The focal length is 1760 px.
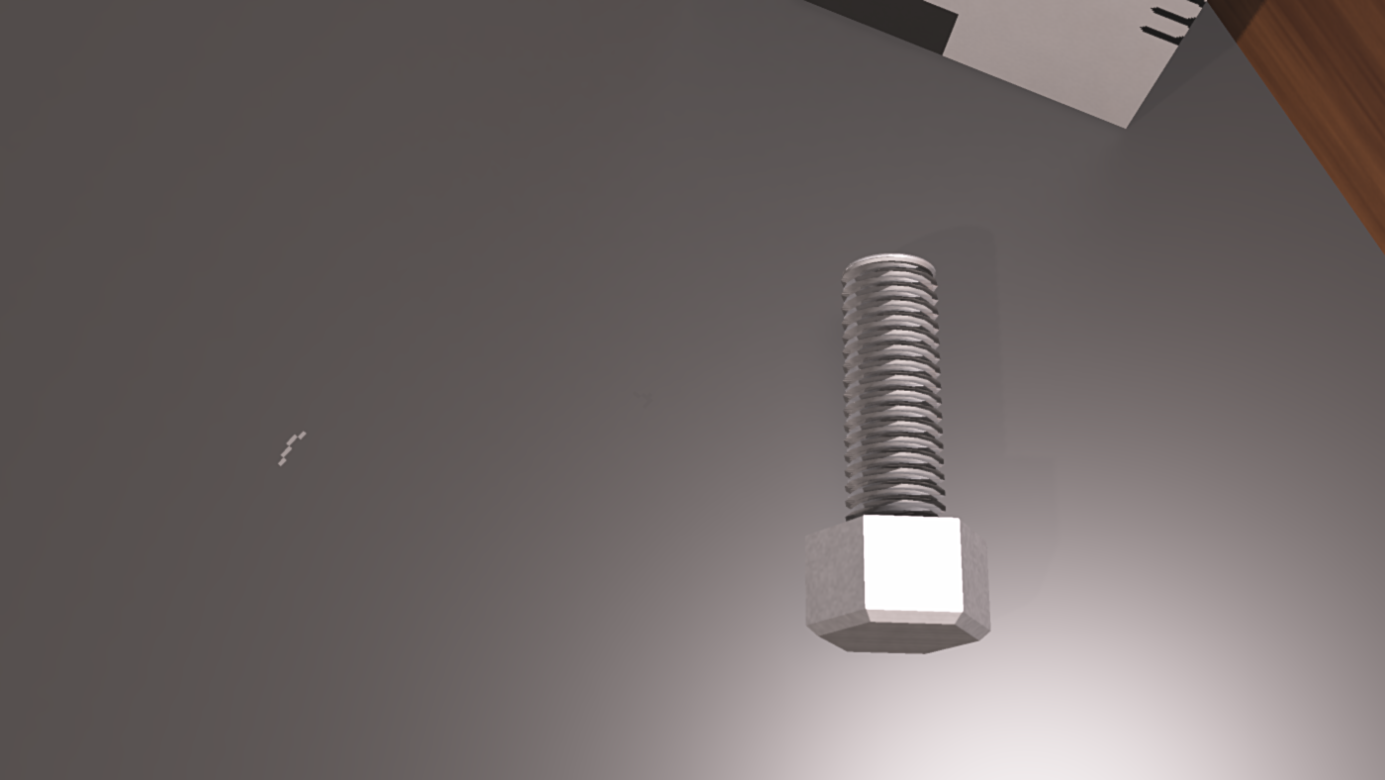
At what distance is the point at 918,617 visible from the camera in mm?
259

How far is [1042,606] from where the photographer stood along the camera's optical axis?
28.7 centimetres

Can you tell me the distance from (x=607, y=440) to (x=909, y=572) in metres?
0.06

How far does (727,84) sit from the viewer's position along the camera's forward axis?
31.6cm

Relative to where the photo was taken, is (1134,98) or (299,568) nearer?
(299,568)

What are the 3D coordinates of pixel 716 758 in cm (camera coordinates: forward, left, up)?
(27.4, -0.4, -5.7)

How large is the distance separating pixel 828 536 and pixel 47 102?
15.5cm

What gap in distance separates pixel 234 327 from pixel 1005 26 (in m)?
0.14

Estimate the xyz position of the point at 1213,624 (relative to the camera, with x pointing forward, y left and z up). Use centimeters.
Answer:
(28.8, -8.5, -3.8)

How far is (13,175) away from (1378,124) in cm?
23.3

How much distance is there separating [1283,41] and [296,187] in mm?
176

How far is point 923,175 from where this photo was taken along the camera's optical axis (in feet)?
1.02

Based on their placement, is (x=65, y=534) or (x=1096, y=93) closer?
(x=65, y=534)

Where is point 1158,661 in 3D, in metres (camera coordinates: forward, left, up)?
(0.285, -0.076, -0.044)

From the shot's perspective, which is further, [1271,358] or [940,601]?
[1271,358]

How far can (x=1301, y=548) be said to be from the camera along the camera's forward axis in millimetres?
293

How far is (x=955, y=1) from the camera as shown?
30.4 cm

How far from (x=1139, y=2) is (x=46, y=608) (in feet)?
0.65

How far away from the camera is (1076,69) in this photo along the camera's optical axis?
1.010ft

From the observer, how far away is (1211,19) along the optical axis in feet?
1.08

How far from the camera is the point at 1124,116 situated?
314mm
